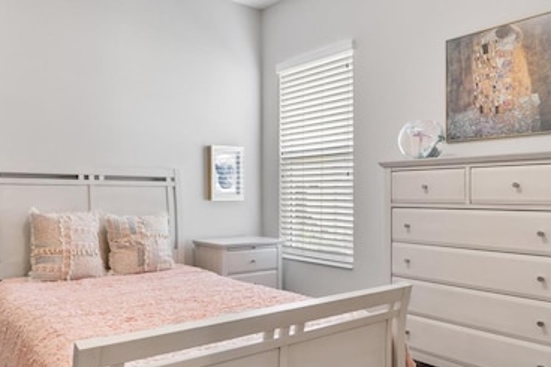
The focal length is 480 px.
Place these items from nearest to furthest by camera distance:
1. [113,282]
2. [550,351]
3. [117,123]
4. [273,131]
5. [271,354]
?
[271,354], [550,351], [113,282], [117,123], [273,131]

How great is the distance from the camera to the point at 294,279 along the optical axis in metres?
4.25

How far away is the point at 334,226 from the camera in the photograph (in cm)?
395

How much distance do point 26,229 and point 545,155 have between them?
3027 millimetres

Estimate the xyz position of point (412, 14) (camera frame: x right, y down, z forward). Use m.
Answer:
(0.91, -1.15, 3.45)

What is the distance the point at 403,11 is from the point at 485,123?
39.8 inches

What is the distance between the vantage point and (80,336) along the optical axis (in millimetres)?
1801

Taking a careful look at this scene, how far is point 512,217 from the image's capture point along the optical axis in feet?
8.20

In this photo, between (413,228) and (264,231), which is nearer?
(413,228)

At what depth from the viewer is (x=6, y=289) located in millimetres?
2624

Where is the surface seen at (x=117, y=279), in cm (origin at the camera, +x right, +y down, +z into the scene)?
(-100, 61, 293)

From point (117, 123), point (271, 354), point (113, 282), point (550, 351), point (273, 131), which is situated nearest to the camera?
point (271, 354)

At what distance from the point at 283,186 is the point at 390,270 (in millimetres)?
1619

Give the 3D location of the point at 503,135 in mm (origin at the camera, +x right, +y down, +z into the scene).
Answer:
(1308, -273, 2980)

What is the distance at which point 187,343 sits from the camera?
4.83 feet

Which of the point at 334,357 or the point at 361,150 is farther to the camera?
the point at 361,150

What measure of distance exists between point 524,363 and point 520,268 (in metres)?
0.45

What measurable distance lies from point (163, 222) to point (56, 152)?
92cm

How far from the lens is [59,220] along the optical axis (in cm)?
297

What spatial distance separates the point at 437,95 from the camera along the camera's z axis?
3.31m

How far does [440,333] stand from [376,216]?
108 centimetres

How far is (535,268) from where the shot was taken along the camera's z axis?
7.97 ft

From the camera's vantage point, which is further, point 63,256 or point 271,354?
point 63,256
